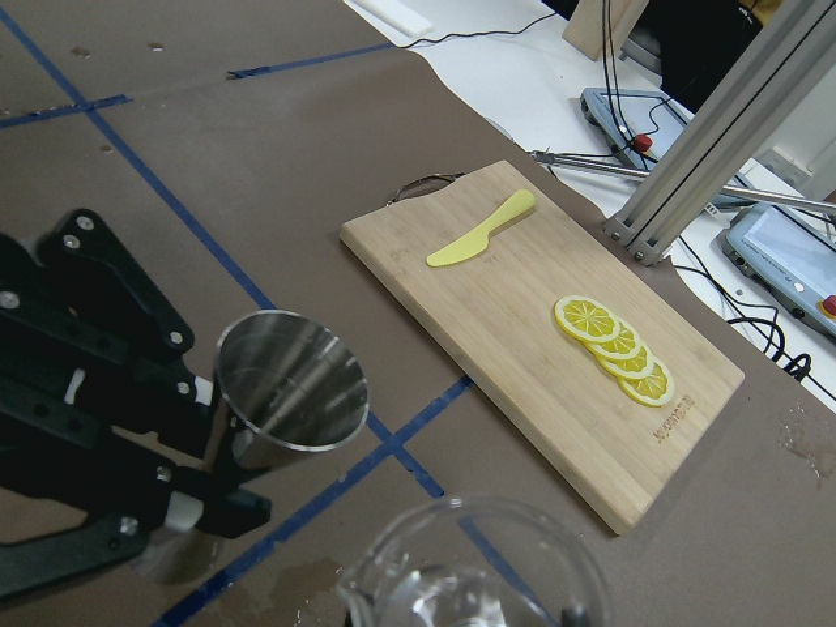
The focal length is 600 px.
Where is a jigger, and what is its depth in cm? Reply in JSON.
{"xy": [291, 391], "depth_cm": 20.9}
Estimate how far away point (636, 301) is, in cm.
58.6
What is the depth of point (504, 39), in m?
1.151
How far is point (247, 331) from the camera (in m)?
0.189
